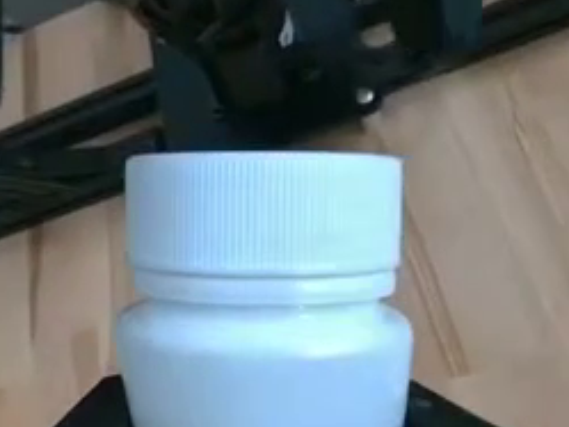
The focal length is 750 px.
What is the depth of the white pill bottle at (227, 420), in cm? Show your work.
Physical span ≈ 3.2 cm
Edge pixels: (131, 420), (403, 420)
Span in the image = 403 - 131 = 272 px
Distance from the camera = focal length * physical span / span in the image = 750 * 3.2 / 272 = 8.8 cm
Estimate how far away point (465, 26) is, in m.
0.084
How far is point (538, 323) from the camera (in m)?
0.341
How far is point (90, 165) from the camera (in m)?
0.459
